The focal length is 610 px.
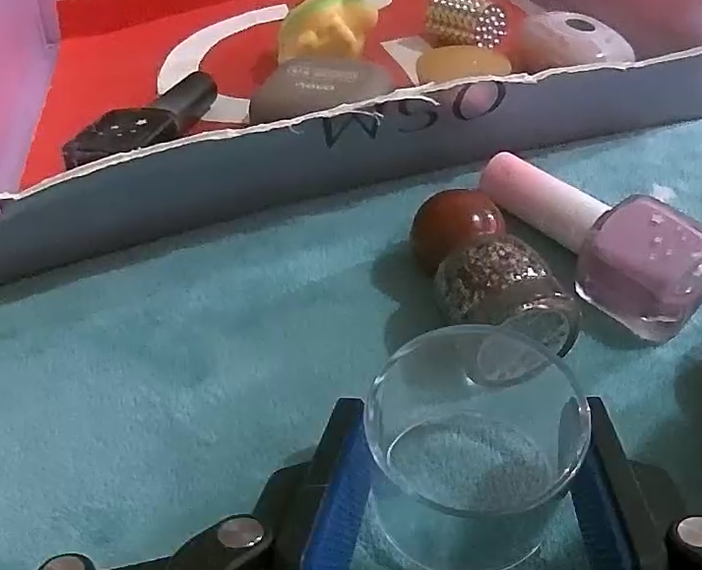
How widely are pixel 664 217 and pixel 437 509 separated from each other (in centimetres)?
11.4

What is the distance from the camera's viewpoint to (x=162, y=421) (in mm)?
145

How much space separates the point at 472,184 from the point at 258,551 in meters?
0.151

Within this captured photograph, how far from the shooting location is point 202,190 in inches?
6.87

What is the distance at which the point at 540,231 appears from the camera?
177 mm

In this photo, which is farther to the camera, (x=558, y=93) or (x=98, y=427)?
(x=558, y=93)

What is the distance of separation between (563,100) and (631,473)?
14.4cm

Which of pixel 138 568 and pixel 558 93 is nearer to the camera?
pixel 138 568

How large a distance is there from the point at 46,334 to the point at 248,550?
11.9 cm

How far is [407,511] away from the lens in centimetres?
9.6

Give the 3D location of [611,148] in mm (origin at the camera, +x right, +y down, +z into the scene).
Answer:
(99, -53, 214)

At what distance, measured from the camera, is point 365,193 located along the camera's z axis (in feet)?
0.657

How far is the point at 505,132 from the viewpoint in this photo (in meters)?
0.197

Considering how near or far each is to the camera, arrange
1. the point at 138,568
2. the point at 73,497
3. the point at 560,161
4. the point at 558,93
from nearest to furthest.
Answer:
1. the point at 138,568
2. the point at 73,497
3. the point at 558,93
4. the point at 560,161

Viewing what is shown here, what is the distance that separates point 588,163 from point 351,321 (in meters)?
0.110

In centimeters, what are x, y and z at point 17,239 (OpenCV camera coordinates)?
(-10.1, -1.2, 16.3)

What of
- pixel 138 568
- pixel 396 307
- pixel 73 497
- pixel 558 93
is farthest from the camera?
pixel 558 93

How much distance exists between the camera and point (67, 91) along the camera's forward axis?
274mm

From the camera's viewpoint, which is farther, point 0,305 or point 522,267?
point 0,305

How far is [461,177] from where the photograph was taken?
20.3cm

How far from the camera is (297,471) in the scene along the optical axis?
4.00 inches

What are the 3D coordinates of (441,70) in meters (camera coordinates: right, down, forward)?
(0.033, -0.084, 0.225)

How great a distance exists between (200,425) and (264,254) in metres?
0.060
